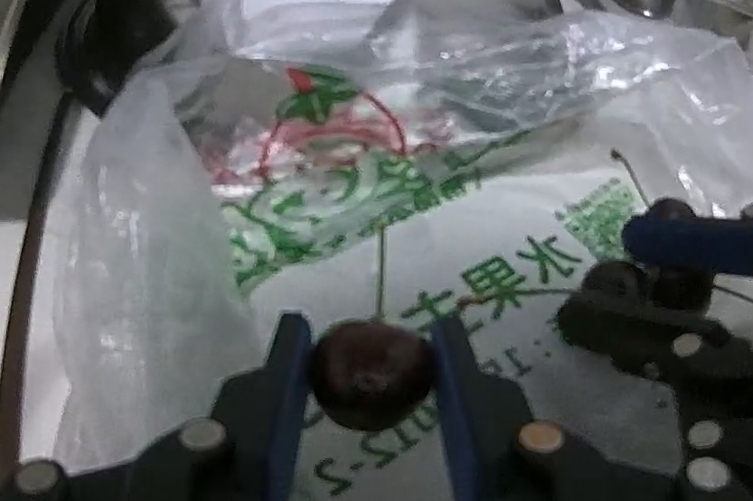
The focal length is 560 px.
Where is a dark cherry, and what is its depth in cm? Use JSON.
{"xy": [372, 371], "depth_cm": 10.8}
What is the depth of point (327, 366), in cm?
10.9
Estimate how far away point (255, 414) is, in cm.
8.6
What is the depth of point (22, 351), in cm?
14.4
